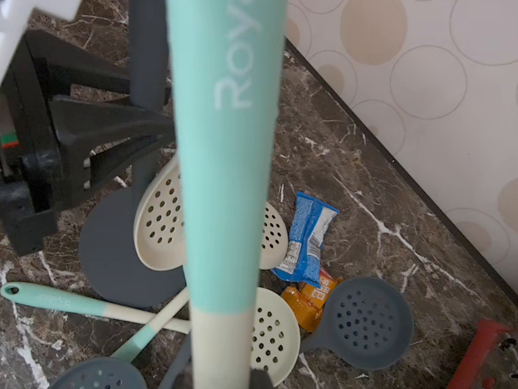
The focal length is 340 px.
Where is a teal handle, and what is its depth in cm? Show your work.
Position in the image: (41, 296)
Endpoints: (1, 287), (104, 312)
Size in the image = √((104 - 1)² + (312 - 287)²) = 106 px
Actual size ≈ 11.0 cm
Distance = focal length · actual size / size in the image = 340 · 11.0 / 106 = 35.3 cm
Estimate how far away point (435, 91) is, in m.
0.49
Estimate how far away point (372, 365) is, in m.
0.41
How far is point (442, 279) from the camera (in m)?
0.50
